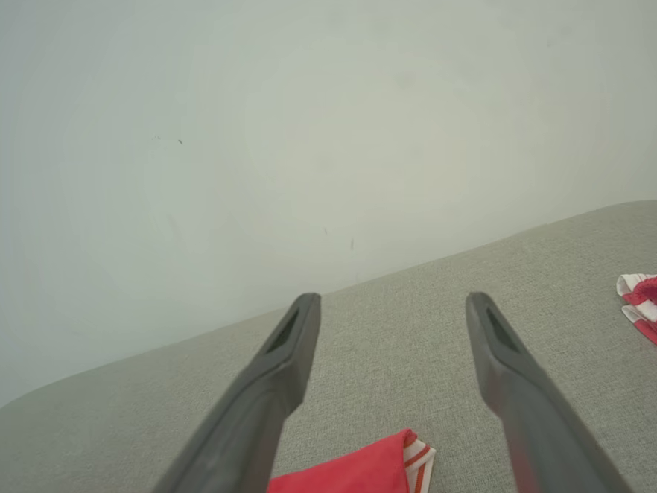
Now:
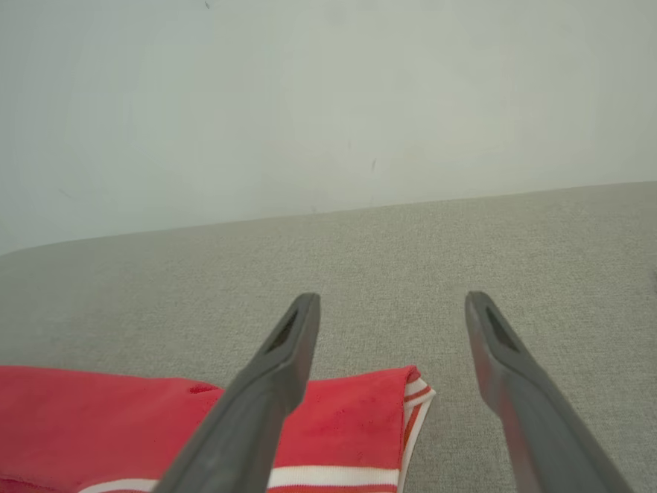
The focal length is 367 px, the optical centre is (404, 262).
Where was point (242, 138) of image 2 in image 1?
[227, 245]
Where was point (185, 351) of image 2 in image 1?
hidden
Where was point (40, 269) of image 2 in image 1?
[50, 408]
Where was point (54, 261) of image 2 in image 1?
[62, 397]
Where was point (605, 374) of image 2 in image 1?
[588, 398]
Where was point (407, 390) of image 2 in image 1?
[407, 453]
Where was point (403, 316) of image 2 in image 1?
[397, 383]
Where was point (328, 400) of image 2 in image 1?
[337, 479]
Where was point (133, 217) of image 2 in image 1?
[134, 339]
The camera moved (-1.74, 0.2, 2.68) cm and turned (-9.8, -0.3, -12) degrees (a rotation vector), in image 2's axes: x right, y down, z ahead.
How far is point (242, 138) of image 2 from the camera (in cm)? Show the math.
In image 1: (227, 245)
Lens distortion: small
Corrected for the turn = (227, 245) rotated by (9.8, 0.3, 12) degrees = (238, 144)
Shift in y = 144 - 138 = 6 px, too small to triangulate
Estimated depth ≈ 56.5 cm
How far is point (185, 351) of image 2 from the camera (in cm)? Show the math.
In image 1: hidden, so can't triangulate
Estimated depth ≈ 26.4 cm
